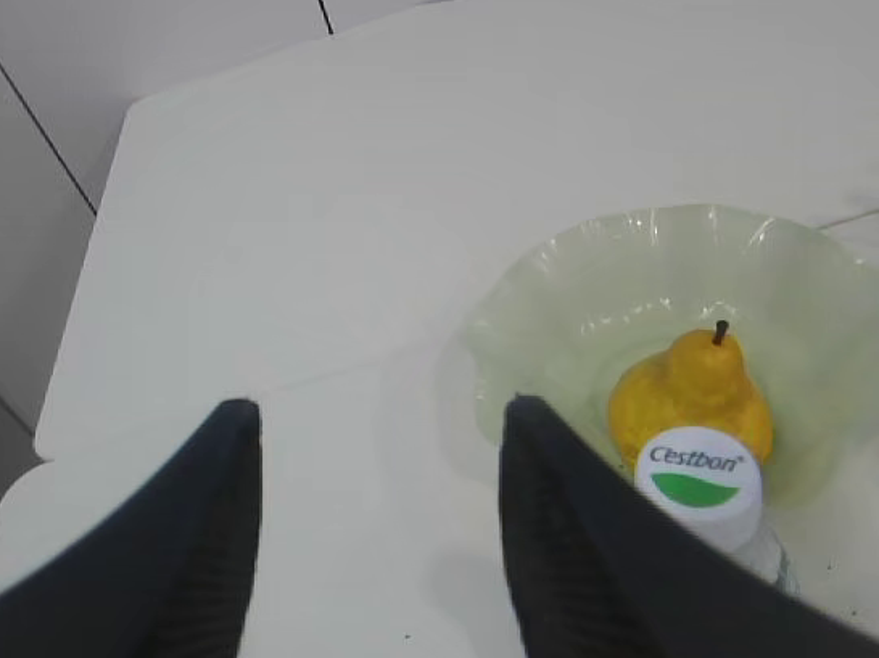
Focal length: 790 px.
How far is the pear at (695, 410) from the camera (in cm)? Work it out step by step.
True span: about 7.0 cm
Edge pixels: (618, 447), (754, 384)
Span in pixels = sqrt((754 - 618)^2 + (447 - 384)^2) = 150 px
Depth = focal length * true span / span in pixels = 790 * 7.0 / 150 = 36.9 cm
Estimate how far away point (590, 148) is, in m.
0.660
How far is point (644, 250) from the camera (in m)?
0.491
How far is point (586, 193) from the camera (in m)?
0.615
